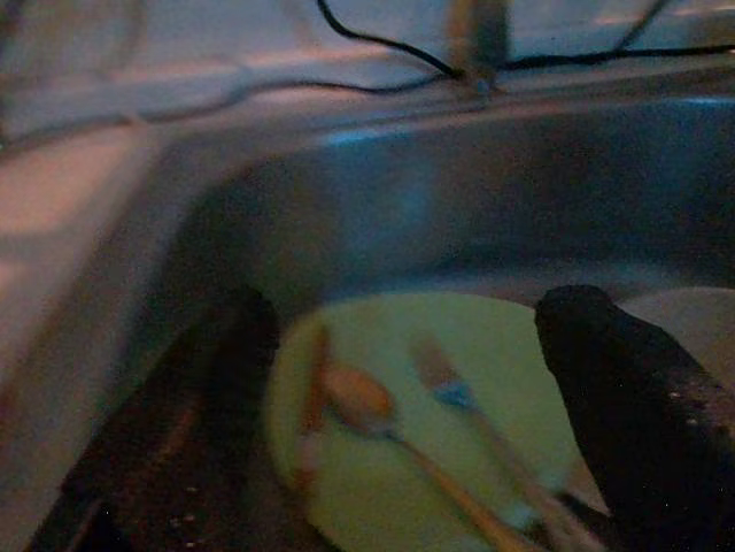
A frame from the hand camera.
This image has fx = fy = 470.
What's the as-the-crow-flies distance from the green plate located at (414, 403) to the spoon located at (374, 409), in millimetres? 28 millimetres
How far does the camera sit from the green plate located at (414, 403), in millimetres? 326 millimetres
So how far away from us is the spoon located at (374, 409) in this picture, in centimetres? 32.1 centimetres
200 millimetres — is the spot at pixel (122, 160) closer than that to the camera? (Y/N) N
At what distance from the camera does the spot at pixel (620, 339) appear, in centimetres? 7.4 centimetres
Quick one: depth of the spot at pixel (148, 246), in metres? 0.238 metres
